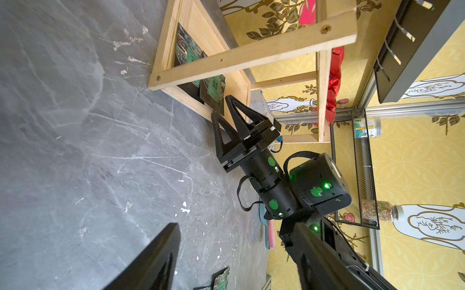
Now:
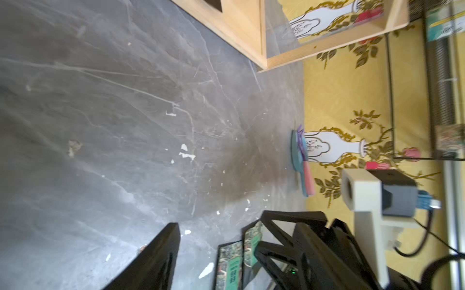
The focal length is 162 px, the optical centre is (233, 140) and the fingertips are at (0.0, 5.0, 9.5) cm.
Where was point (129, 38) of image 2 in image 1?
[169, 134]
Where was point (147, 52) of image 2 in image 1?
[176, 141]
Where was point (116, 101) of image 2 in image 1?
[154, 175]
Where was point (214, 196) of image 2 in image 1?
[197, 243]
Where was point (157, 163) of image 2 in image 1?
[167, 216]
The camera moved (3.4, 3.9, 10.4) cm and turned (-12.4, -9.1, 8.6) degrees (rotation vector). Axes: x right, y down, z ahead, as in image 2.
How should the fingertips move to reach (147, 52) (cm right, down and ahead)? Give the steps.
In image 1: (176, 141)
Lens distortion: small, but non-square pixels can throw off triangulation
Depth ≈ 16.4 cm
Right of the camera ≈ -8.7 cm
Down from the camera ≈ -8.4 cm
Offset = (right, down, depth) - fingertips = (-8.7, -8.4, 16.4) - (0.0, 5.0, 9.5) = (-8.7, -13.4, 6.9) cm
Would the fingertips close on that exact spot? no
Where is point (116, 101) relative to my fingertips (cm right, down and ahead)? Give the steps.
In image 1: (154, 175)
Lens distortion: small
With the camera's turn undone = (154, 175) rotated by (12.4, 9.1, -8.6) degrees = (188, 147)
Disparity in x = 188 - 116 = 72 px
Pixels from centre = 188 - 233 = -45 px
Depth = (focal length × move right - pixels from centre × move ahead) / disparity = (162 × 3.4 - (-45) × 10.4) / 72 = (550.8 - (-468)) / 72 = 1018.8 / 72 = 14.1 cm
Right of the camera ≈ -10.2 cm
Down from the camera ≈ -3.2 cm
Offset = (right, down, depth) - fingertips = (-10.2, -3.2, 14.1) - (0.0, 5.0, 9.5) = (-10.2, -8.2, 4.6) cm
Would the fingertips close on that exact spot? no
